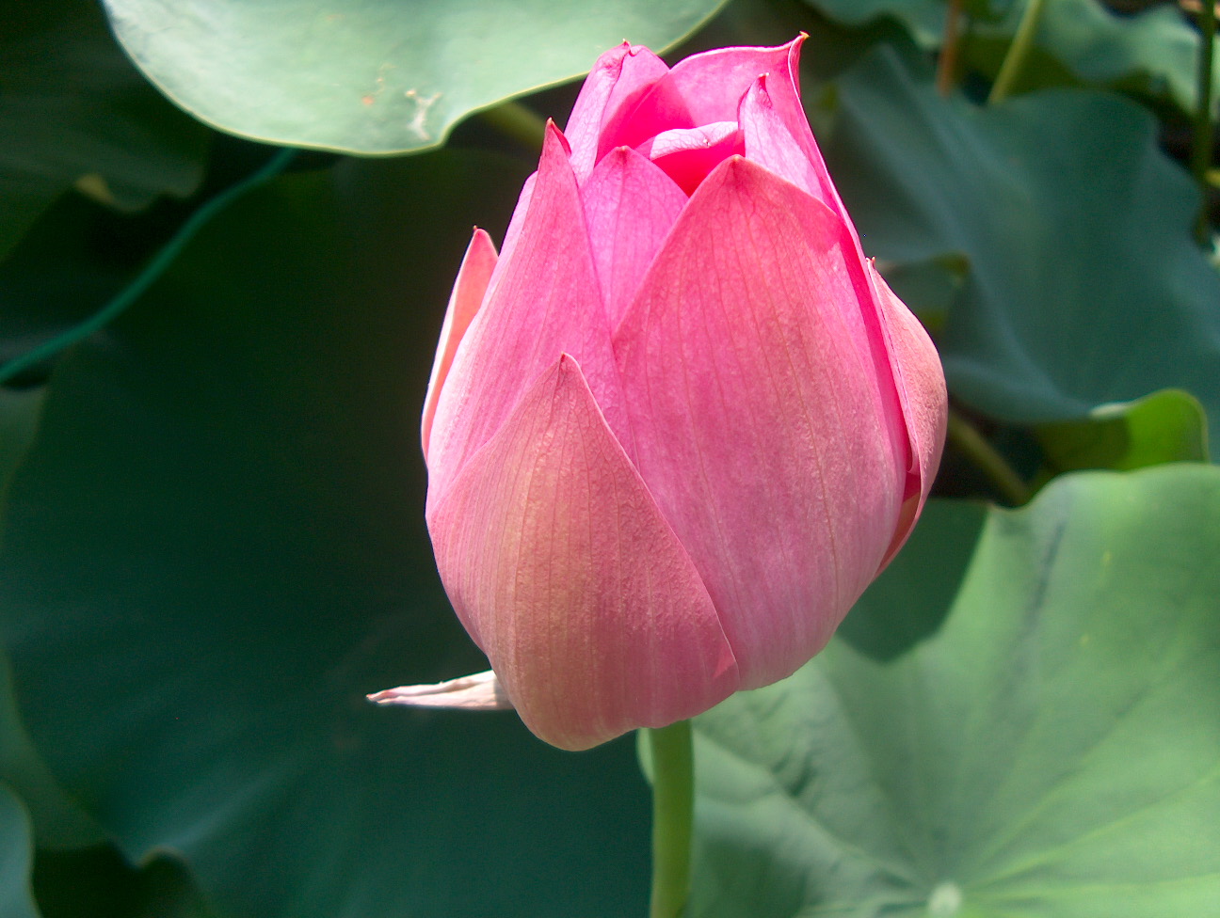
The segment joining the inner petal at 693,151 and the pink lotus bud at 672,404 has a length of 41 millimetres.
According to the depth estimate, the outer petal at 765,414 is 196 millimetres from the camera.
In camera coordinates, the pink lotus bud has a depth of 195 millimetres.
